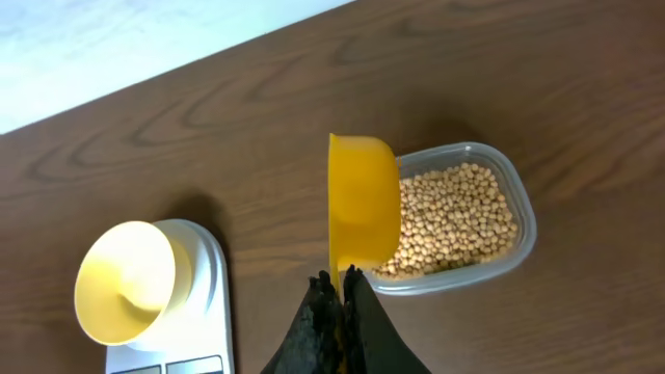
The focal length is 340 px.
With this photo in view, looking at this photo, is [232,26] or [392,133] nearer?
[392,133]

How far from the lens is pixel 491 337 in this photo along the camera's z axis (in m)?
0.313

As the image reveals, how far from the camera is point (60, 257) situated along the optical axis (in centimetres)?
46.9

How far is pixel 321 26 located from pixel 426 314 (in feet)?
1.330

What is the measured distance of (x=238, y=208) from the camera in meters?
0.424

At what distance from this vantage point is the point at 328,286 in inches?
3.65

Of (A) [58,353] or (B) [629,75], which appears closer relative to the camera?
(B) [629,75]

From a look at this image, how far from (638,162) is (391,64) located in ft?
0.932

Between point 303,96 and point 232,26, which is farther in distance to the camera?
point 232,26

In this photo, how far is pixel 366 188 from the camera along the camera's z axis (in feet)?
0.353

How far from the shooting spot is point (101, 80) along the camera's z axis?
1.722ft

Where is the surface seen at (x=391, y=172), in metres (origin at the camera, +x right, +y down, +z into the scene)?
(0.021, -0.004, 0.113)

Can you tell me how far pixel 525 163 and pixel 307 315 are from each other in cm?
35.6

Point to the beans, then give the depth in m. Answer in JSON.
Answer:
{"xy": [456, 212], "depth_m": 0.305}

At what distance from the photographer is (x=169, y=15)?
45.0cm

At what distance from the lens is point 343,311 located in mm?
79

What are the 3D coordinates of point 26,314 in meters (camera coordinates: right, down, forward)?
(-0.410, 0.175, 0.452)

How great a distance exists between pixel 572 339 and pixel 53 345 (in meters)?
0.586

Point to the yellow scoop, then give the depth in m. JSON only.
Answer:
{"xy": [363, 203], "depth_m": 0.105}
